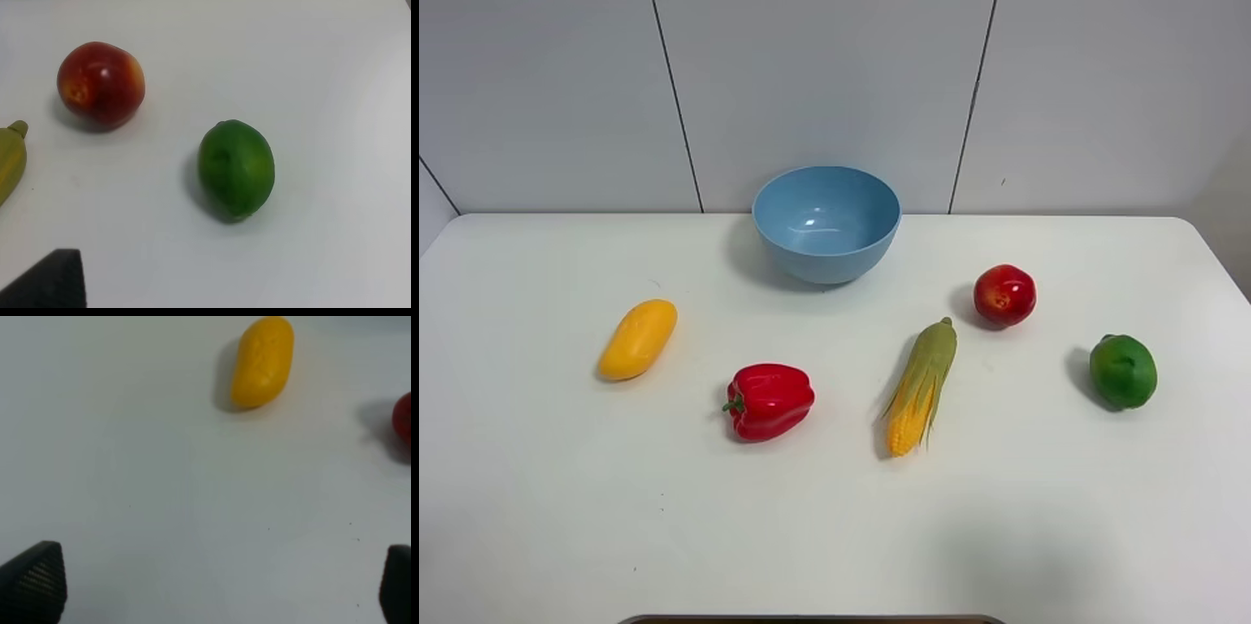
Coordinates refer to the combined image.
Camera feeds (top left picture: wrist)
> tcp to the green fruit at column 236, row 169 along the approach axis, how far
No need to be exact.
11 in ahead.
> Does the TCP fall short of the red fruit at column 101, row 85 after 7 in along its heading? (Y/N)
Y
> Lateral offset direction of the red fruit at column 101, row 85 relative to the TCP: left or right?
For the red fruit at column 101, row 85, it's left.
